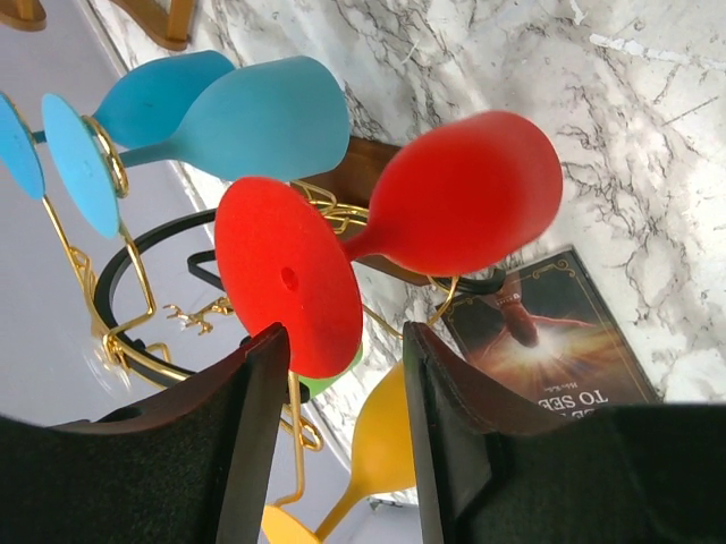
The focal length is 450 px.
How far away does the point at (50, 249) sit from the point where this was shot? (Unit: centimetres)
55.0 centimetres

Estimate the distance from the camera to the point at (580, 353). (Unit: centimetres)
39.8 centimetres

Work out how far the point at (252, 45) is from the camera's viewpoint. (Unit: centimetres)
47.8 centimetres

